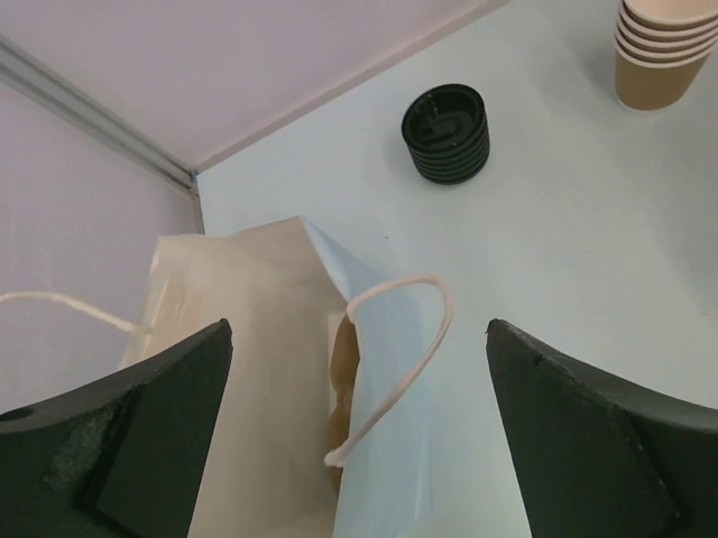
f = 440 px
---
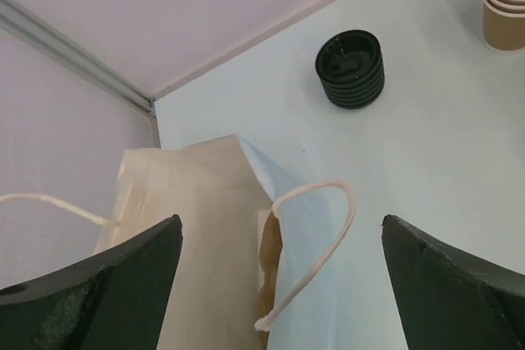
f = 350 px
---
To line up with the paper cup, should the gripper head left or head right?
right

